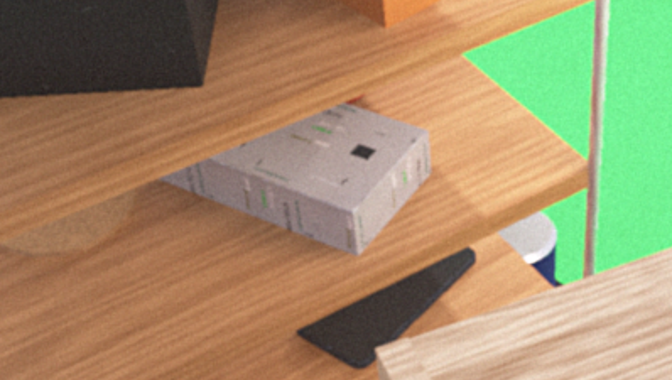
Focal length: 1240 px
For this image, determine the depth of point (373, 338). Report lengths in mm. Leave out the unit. 897
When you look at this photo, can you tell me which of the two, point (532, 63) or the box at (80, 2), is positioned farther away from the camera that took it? point (532, 63)
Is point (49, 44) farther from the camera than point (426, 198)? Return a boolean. False
